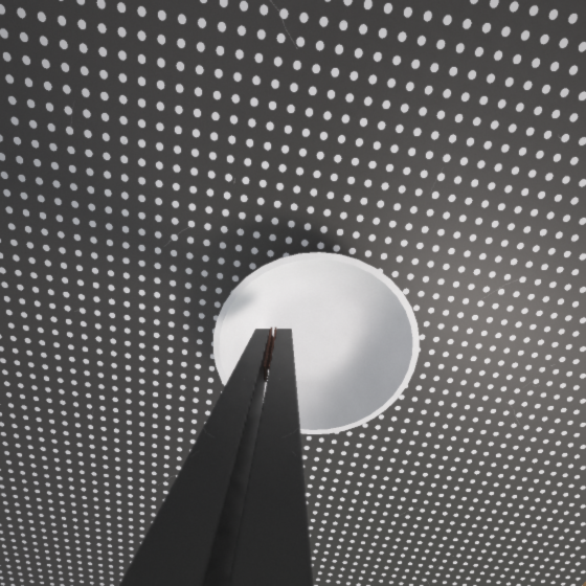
Q1. Find the depth of the bowl at <331, 335>. Tell me briefly.
A1. The bowl at <331, 335> sits 17 cm from the camera.

Q2. Is point <3, 31> out past 22 cm from the camera? True or false?
A2. False

Q3. Is it the case that point <156, 128> is closer to the camera than point <158, 296>? True or false?
A3. True

